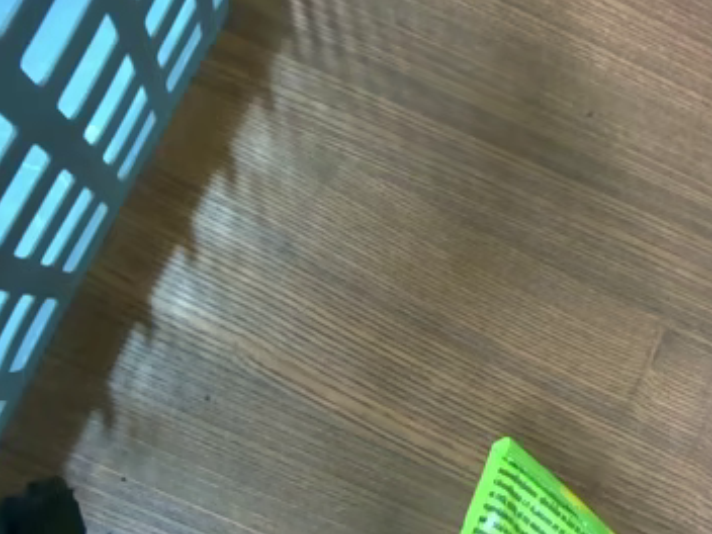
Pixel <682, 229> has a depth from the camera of 293 mm.
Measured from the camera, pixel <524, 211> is 292 mm away.
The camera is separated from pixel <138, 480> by 271 mm.
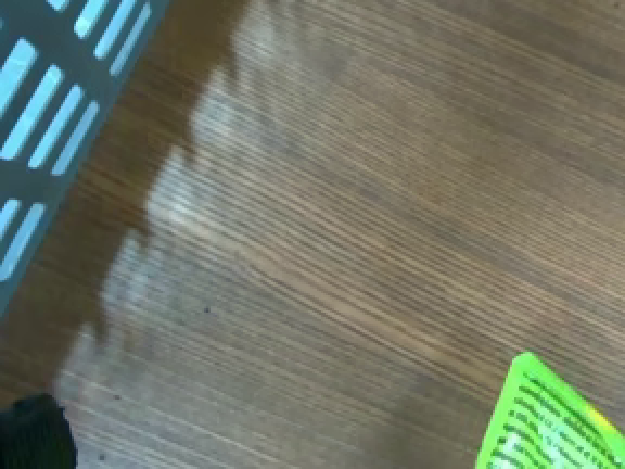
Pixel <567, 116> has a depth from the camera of 282 mm.
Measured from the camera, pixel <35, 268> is 288 mm away.
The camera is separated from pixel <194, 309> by 285 mm.
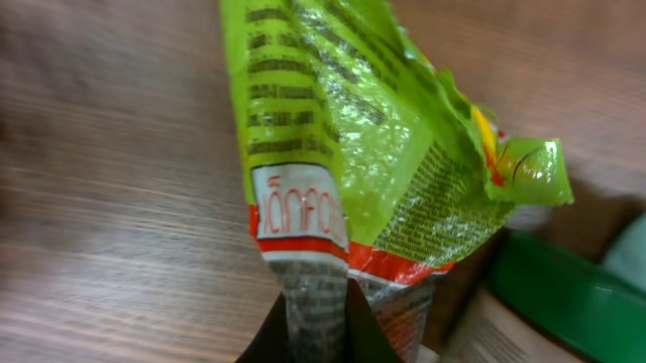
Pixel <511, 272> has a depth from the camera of 144 mm.
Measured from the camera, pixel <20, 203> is 145 mm away.
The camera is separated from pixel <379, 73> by 110 mm.
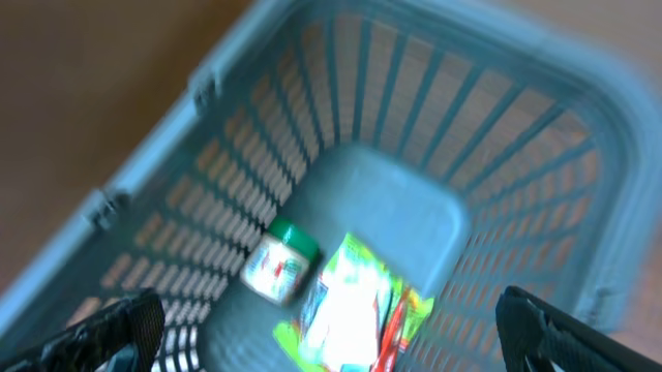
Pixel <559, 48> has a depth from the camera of 225 mm.
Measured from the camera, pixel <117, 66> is 468 mm away.
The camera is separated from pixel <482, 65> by 262 mm.
